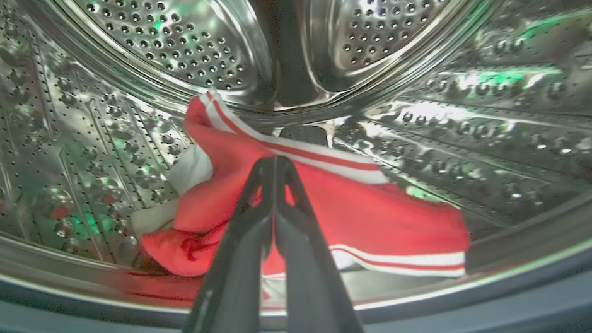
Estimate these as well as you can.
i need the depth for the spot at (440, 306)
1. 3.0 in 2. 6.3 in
2
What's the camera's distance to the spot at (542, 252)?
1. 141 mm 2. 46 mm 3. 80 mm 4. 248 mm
1
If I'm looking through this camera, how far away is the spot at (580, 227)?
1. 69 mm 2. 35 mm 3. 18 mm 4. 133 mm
4
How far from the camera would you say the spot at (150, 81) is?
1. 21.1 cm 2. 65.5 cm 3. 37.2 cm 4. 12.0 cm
3
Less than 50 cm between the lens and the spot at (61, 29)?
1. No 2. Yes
2
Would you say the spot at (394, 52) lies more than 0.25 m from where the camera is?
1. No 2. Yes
2
